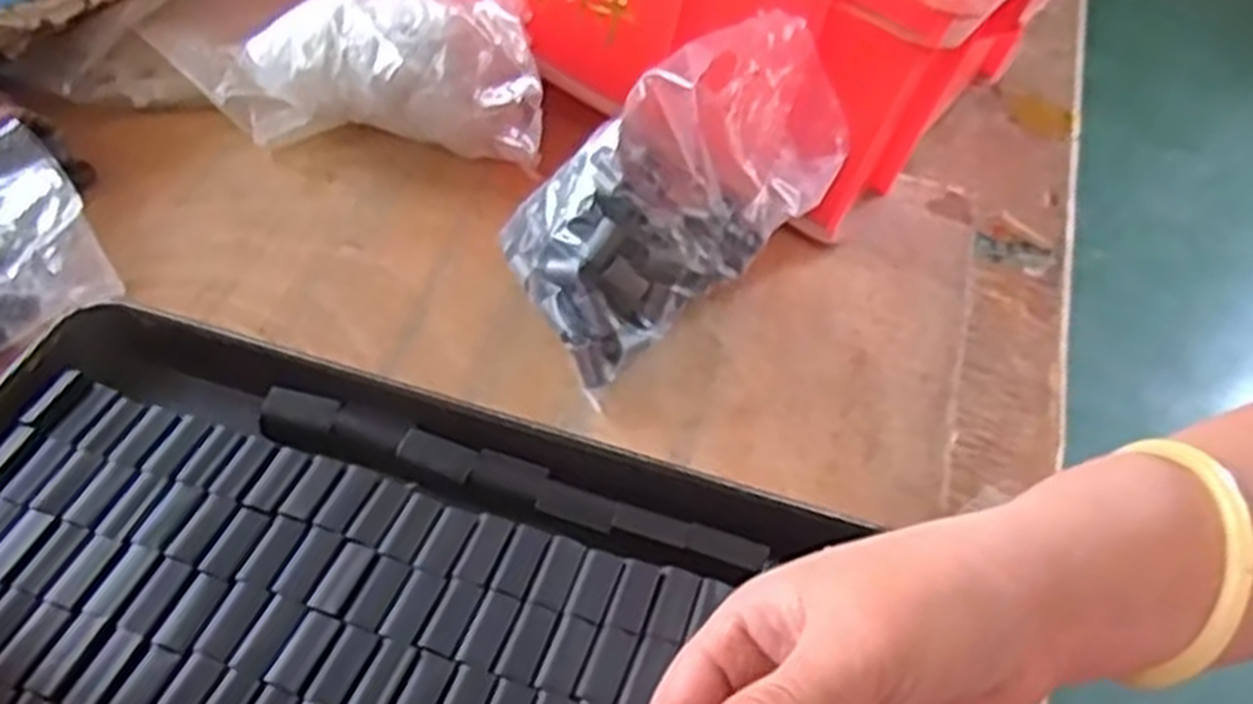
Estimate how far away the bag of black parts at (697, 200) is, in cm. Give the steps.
Edges: (533, 305), (816, 48)
Actual span ≈ 17.2 cm
Span in pixels = √((816 − 533)² + (305 − 48)²) = 382 px
Focal length ≈ 1020 px
Depth = focal length × actual span / span in pixels = 1020 × 17.2 / 382 = 45.9 cm
